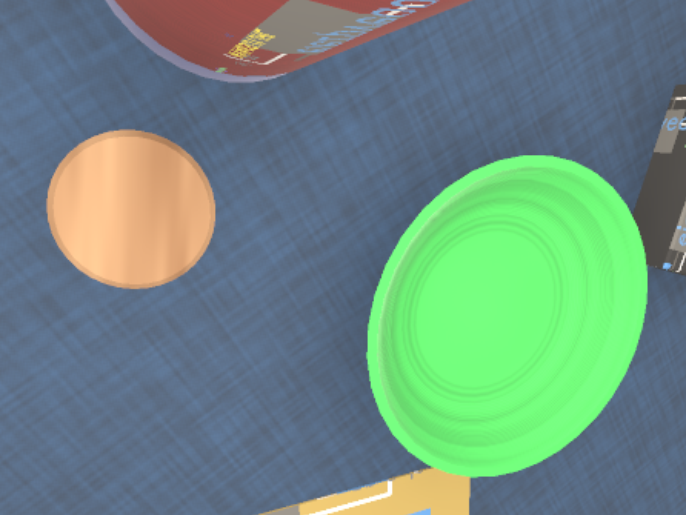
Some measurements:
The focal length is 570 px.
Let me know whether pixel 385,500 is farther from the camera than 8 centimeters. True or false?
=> True
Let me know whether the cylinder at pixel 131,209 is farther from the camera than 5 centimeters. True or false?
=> True
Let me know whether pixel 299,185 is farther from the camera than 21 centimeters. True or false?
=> False
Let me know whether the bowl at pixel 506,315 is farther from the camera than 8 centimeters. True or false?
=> True
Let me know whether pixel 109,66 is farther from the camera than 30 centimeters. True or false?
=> False
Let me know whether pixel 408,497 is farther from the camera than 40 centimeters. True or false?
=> False
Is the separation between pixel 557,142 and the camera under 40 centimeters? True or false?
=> True
